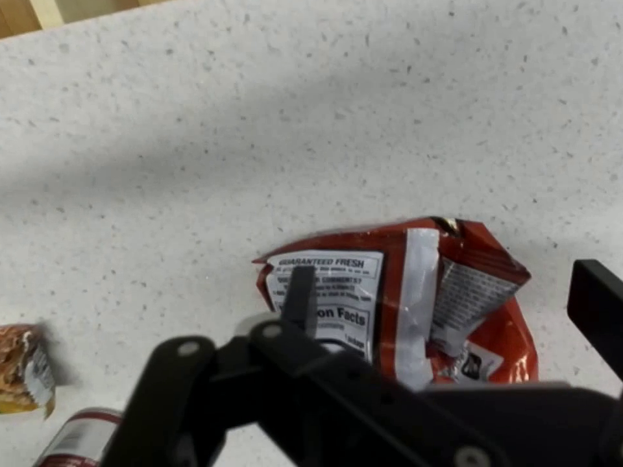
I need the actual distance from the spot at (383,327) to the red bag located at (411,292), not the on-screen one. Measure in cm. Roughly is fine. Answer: 2 cm
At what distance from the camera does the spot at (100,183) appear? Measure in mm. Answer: 224 mm
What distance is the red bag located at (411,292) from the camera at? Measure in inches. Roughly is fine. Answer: 8 in
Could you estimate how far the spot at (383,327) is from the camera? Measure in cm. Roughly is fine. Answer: 20 cm
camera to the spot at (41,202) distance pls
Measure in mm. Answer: 232 mm
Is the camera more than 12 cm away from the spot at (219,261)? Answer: Yes
